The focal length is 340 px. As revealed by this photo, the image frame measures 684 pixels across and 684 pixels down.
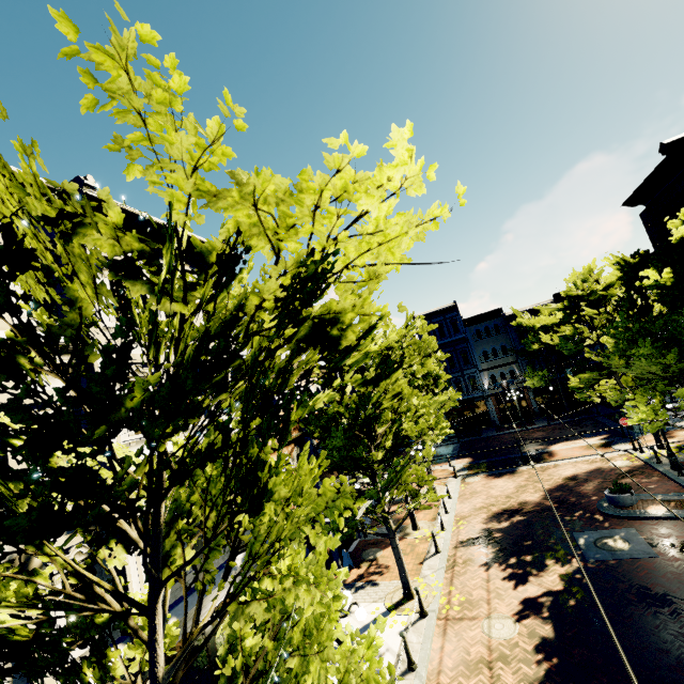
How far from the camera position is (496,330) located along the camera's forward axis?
3812 cm

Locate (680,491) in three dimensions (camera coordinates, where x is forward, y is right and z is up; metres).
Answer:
(14.62, 14.46, -6.37)

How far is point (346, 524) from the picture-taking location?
12.1 metres

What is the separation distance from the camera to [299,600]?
4637 mm

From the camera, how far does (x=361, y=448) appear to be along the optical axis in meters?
11.0

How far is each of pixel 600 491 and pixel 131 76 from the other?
21.8 meters

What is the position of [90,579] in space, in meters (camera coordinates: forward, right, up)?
(4.32, -3.18, -3.00)

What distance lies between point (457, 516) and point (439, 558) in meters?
4.26

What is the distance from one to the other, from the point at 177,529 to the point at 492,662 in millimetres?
9030

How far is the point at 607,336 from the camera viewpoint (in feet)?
50.7

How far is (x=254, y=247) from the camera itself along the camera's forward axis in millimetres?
3463

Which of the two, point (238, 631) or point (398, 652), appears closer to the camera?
point (238, 631)

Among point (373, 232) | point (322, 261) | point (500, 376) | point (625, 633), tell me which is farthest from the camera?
point (500, 376)

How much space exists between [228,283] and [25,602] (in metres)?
4.27

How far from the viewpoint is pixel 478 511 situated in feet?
58.6

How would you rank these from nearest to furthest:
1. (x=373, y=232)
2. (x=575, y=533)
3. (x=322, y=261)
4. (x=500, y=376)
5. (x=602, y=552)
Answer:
(x=322, y=261) < (x=373, y=232) < (x=602, y=552) < (x=575, y=533) < (x=500, y=376)

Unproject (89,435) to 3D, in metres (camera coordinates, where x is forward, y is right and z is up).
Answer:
(2.87, -2.12, -0.79)

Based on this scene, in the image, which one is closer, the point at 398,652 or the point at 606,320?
the point at 398,652

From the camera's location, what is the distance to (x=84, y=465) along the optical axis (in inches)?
117

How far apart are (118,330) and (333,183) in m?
2.39

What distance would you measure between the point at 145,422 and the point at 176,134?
2.45 meters

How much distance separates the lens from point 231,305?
11.7ft

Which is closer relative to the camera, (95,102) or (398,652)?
(95,102)
